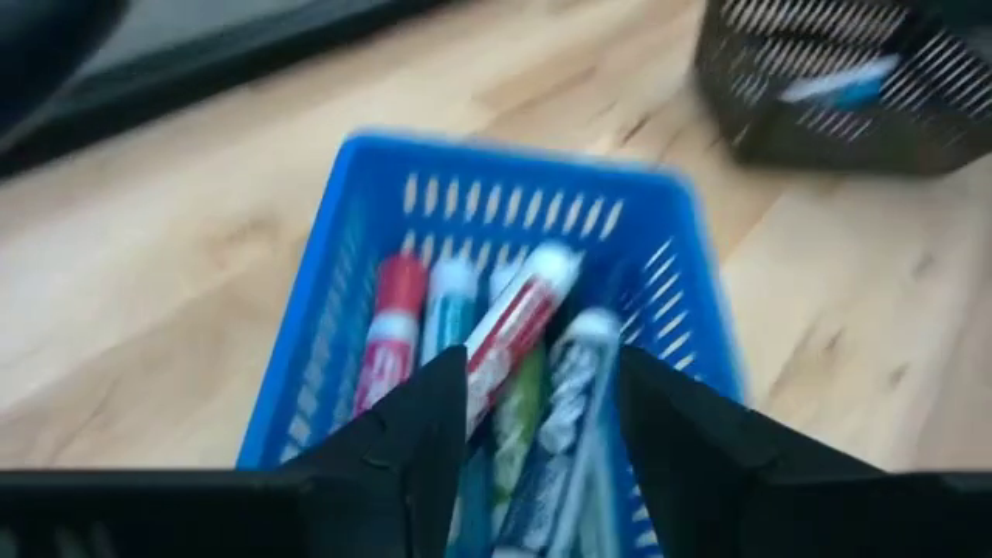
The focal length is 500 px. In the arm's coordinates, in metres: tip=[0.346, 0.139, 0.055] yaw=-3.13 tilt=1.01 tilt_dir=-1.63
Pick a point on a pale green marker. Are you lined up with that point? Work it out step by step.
Pale green marker: pixel (521, 402)
Spot straight below the gripper: (521, 436)
Gap right in the picture ≈ 0.000 m
Gap up in the picture ≈ 0.010 m
Picture right, in the arm's axes = (cos(yaw), sin(yaw)) = (cos(-3.13), sin(-3.13)) = (-1.000, -0.012)
Picture up, in the arm's axes = (-sin(yaw), cos(yaw)) = (0.012, -1.000)
Move = gap right × picture right + gap up × picture up = 0.000 × (-1.000, -0.012) + 0.010 × (0.012, -1.000) = (0.000, -0.010) m
New position = tip + move = (0.346, 0.139) + (0.000, -0.010) = (0.346, 0.129) m
Distance to move = √(0.000² + (-0.010)²) = 0.010 m
Lined up (within 0.02 m)? 0.010 < 0.02, so yes
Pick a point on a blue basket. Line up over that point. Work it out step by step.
Blue basket: pixel (428, 196)
Spot straight below the gripper: (521, 436)
Gap right in the picture ≈ -0.032 m
Gap up in the picture ≈ 0.077 m
Picture right, in the arm's axes = (cos(yaw), sin(yaw)) = (cos(-3.13), sin(-3.13)) = (-1.000, -0.012)
Picture up, in the arm's axes = (-sin(yaw), cos(yaw)) = (0.012, -1.000)
Move = gap right × picture right + gap up × picture up = -0.032 × (-1.000, -0.012) + 0.077 × (0.012, -1.000) = (0.033, -0.077) m
New position = tip + move = (0.346, 0.139) + (0.033, -0.077) = (0.379, 0.062) m
Distance to move = √(0.033² + (-0.077)²) = 0.084 m
Lined up to begin with (within 0.02 m)? 0.084 ≥ 0.02, so no
